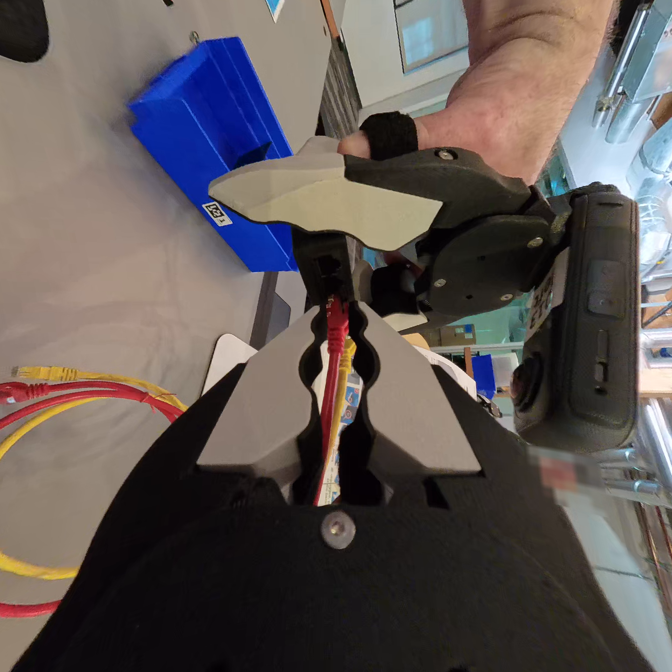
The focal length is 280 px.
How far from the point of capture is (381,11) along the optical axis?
362.9 centimetres

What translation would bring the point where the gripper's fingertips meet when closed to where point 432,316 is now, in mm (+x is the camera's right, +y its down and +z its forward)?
(61, 2, 28)

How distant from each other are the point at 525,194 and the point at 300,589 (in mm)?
138

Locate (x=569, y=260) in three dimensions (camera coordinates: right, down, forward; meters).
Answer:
(0.094, -0.030, 0.114)

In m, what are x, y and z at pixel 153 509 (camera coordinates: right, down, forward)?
(-0.036, 0.034, 0.056)

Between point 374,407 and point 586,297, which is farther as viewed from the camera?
point 586,297

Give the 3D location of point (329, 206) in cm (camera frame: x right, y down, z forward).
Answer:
(-0.2, -5.1, 11.2)

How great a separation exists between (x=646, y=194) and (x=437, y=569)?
12.271 feet

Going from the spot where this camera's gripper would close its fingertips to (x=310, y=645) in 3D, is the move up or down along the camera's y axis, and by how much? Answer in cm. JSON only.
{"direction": "down", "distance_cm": 5.6}

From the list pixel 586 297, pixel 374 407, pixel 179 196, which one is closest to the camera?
pixel 374 407

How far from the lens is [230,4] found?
64.8 cm

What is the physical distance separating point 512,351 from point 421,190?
14.501 feet

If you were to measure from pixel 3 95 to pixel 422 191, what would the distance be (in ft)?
1.300

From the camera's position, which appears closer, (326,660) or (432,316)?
(326,660)

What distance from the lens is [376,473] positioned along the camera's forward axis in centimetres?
7.4

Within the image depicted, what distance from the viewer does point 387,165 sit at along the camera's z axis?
0.101m

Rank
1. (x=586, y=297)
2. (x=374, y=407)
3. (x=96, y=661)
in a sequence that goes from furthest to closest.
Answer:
(x=586, y=297), (x=374, y=407), (x=96, y=661)

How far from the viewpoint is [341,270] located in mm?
139

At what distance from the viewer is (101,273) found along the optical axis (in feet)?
1.031

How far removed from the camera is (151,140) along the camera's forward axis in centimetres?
36.0

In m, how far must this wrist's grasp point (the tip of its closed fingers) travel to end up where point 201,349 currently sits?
0.353

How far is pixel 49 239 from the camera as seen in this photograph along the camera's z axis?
0.901 feet

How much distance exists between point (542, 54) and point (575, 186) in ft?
12.985

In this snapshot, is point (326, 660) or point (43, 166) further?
point (43, 166)

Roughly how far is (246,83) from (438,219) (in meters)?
0.530

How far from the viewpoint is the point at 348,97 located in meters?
4.091

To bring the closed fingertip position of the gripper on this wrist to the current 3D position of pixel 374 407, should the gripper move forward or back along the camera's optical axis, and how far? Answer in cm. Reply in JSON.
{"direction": "back", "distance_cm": 7.4}
